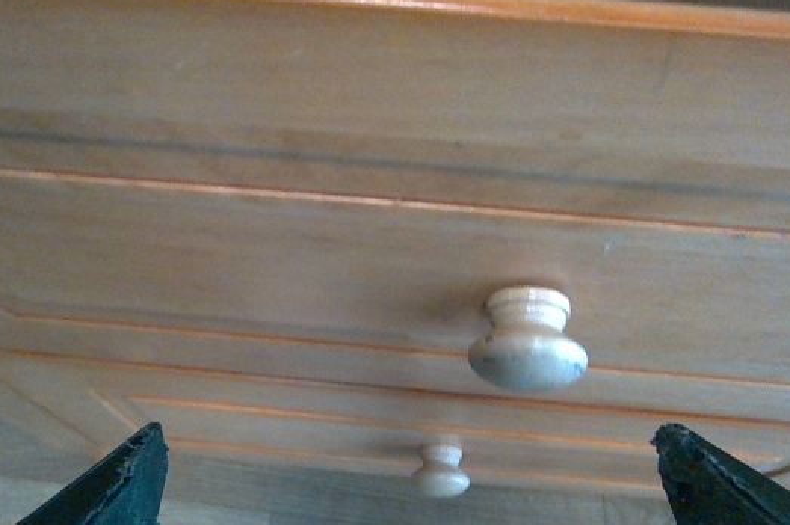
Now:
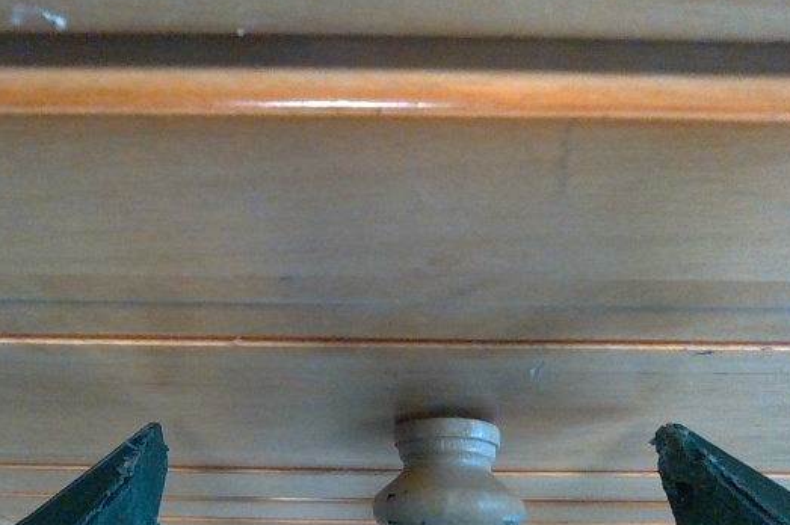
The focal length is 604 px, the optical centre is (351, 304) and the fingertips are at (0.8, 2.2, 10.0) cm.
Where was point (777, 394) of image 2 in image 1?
out of view
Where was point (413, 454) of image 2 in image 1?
[504, 314]
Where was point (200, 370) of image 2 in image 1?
[361, 227]
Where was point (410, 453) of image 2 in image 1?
[501, 313]
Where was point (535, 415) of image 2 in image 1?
[599, 295]
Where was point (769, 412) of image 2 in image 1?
[782, 305]
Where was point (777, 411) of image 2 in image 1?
[788, 304]
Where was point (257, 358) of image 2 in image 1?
[410, 218]
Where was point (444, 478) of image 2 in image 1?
[531, 328]
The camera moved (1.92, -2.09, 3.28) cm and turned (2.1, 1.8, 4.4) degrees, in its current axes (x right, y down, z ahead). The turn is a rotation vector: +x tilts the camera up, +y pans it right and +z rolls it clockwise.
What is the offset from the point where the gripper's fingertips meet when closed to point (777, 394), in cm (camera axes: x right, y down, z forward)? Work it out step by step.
Same point in image 1: out of view, so can't triangulate
Estimated depth ≈ 9.4 cm
Right of the camera = (x - centre x) * depth / focal length = (777 - 351) * 9.4 / 604 = 6.6 cm
Down from the camera = (y - centre y) * depth / focal length = (394 - 304) * 9.4 / 604 = 1.4 cm
Offset = (right, down, depth) - fingertips = (6.6, 1.4, 9.4) - (0.8, 2.2, 10.0) = (5.8, -0.8, -0.6) cm
If I closed now, would that point be between the fingertips? no
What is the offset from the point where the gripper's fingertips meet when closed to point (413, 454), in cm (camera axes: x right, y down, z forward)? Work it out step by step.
Same point in image 1: (504, 314)
Lens distortion: small
Corrected for the turn = (504, 314) rotated by (-2.1, -1.8, -4.4) degrees = (485, 325)
Disparity in y = 325 - 454 = -129 px
Pixels from centre = 325 - 304 = 21 px
Depth = (focal length * move down - pixels from centre * move ahead) / disparity = (604 * (-2.09) - 21 * 3.28) / (-129) = (-1262.36 - 68.88) / (-129) = -1331.24 / (-129) = 10.3 cm
Right of the camera = (x - centre x) * depth / focal length = (413 - 351) * 10.3 / 604 = 1.1 cm
Down from the camera = (y - centre y) * depth / focal length = (454 - 304) * 10.3 / 604 = 2.6 cm
Offset = (right, down, depth) - fingertips = (1.1, 2.6, 10.3) - (0.8, 2.2, 10.0) = (0.3, 0.4, 0.3) cm
If I closed now, would that point be between the fingertips? yes
